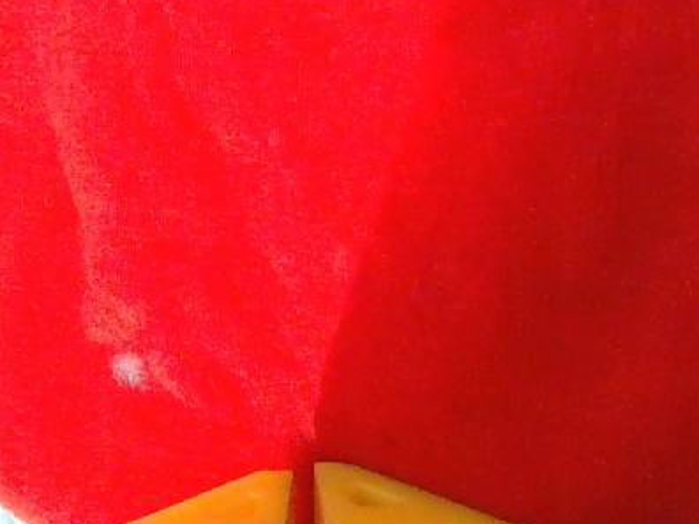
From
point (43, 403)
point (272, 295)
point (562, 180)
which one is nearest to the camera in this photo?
point (562, 180)

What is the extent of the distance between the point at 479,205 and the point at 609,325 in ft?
0.058

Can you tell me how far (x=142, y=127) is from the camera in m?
0.103

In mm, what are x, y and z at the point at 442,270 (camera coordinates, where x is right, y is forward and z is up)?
(10, 78, -1)

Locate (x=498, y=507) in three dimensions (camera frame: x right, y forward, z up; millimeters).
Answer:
(16, 77, -27)

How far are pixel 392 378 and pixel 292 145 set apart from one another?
32mm

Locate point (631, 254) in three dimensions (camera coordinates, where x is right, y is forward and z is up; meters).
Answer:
(0.027, 0.068, 0.001)

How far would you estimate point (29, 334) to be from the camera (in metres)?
0.140

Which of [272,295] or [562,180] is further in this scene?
[272,295]

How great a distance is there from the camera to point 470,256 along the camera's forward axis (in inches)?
2.99

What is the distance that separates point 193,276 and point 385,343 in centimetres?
3.5

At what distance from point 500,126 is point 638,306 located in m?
0.022

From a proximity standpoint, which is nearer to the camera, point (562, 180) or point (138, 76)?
point (562, 180)

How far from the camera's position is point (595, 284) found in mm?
70

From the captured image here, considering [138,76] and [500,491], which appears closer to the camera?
[500,491]

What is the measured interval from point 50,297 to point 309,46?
81mm

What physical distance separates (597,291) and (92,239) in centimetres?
8.3

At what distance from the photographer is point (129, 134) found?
4.13 inches

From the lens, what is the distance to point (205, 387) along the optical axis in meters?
0.105

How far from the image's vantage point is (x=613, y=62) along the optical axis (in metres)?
0.065

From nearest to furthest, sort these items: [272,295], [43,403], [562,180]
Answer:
[562,180] → [272,295] → [43,403]

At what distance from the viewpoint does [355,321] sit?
0.280 feet

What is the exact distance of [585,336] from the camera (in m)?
0.071
